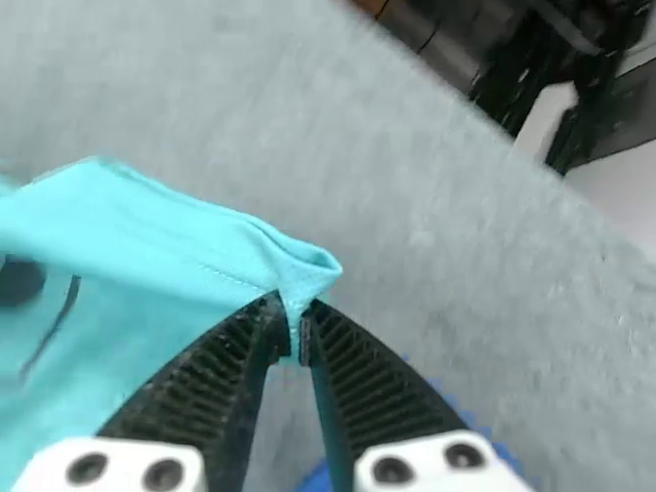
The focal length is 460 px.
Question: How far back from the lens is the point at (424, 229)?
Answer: 310 millimetres

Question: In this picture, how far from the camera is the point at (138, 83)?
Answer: 278 millimetres

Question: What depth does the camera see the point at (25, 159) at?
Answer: 257 millimetres

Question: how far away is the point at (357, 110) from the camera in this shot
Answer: 311 millimetres

